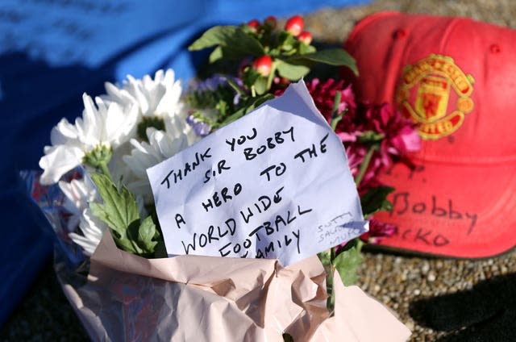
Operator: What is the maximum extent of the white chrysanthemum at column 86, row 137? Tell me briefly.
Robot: Roughly 7.5 centimetres at its longest.
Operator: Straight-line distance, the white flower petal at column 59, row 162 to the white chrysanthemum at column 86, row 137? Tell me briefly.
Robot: roughly 2.4 centimetres
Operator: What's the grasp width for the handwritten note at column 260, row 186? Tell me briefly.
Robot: Best guess: 11.3 centimetres.
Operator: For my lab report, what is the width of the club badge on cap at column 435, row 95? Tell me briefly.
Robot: Close to 5.9 centimetres.
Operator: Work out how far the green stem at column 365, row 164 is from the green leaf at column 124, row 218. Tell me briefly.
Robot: Looks like 18.1 centimetres.
